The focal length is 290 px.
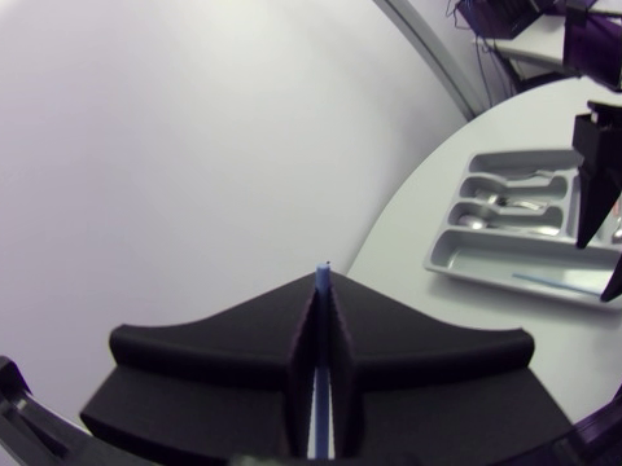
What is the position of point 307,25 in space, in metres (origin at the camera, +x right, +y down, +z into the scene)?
(-0.016, -0.594, 0.691)

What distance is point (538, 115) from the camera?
0.49 meters

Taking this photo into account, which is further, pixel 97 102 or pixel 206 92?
pixel 206 92

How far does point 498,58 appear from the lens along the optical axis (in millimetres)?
907

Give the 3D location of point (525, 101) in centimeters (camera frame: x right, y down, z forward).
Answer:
(55.2, -32.9, 55.1)

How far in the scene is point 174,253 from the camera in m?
0.57

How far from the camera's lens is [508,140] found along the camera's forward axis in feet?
1.79

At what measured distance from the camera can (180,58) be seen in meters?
0.54

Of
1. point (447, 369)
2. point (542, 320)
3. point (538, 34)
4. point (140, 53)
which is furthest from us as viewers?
point (538, 34)

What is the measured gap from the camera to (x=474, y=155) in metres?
0.53

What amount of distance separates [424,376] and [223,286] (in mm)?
625

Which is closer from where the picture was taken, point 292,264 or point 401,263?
point 401,263

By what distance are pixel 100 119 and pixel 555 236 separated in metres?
0.84

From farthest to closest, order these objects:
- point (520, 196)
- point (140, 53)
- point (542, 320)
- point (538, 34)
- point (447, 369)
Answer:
1. point (538, 34)
2. point (140, 53)
3. point (520, 196)
4. point (542, 320)
5. point (447, 369)

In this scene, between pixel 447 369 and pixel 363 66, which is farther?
pixel 363 66

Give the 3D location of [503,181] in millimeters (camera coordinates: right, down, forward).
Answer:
(366, -92, 467)

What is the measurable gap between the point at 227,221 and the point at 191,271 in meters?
0.13

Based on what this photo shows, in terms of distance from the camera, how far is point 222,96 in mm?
599

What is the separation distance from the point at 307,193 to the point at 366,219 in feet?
0.63

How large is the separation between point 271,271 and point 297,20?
69.3 centimetres

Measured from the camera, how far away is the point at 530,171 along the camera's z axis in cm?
44.7

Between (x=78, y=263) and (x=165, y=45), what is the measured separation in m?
0.52

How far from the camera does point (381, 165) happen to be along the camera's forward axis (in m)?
0.83
